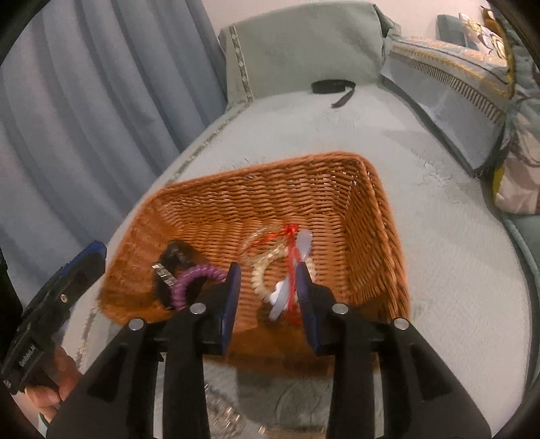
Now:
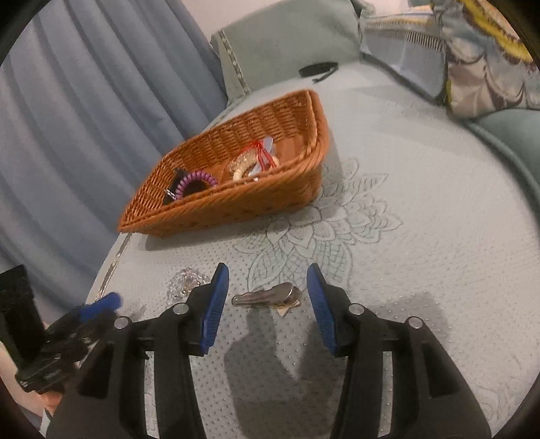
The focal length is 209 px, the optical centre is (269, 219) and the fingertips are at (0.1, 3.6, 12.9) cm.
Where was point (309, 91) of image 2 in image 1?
[365, 163]
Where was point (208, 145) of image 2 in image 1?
[210, 196]
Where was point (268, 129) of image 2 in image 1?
[295, 196]
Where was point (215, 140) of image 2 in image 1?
[220, 192]
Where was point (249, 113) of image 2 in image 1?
[273, 169]
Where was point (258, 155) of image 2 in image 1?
[288, 250]
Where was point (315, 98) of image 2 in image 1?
[376, 179]
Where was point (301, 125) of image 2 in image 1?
[340, 200]
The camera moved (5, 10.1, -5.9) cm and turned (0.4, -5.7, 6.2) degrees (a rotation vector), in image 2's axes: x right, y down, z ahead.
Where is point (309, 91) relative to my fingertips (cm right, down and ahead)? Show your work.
Match in image 1: (365, 163)
Lens distortion: significant, but it mostly cancels in the depth
Corrected for the turn = (365, 163) rotated by (-0.4, 5.7, -6.2) degrees = (384, 150)
Shift in x = 384 − 309 = 75 px
Pixels from centre = 384 − 269 = 115 px
Depth = (focal length × move right − pixels from centre × move ahead) ÷ shift = (209 × 5 − 115 × (-5.9)) ÷ 75 = (1045 − (-678.5)) ÷ 75 = 1723.5 ÷ 75 = 23.0 cm
Right of the camera ≈ 5.3 cm
Down from the camera ≈ -16.6 cm
Offset = (right, down, depth) − fingertips = (5.3, -16.6, 23.0) − (0.1, 3.6, 12.9) = (5.2, -20.2, 10.1) cm
Between the fingers? no
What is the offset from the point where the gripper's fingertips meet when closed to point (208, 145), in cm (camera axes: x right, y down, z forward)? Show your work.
Match in image 1: (210, 196)
Lens distortion: too large to triangulate
Depth ≈ 31.8 cm
Right of the camera ≈ -10.0 cm
Down from the camera ≈ -12.2 cm
Offset = (right, down, depth) − fingertips = (-10.0, -12.2, 31.8) − (0.1, 3.6, 12.9) = (-10.1, -15.8, 18.9) cm
Between the fingers? no
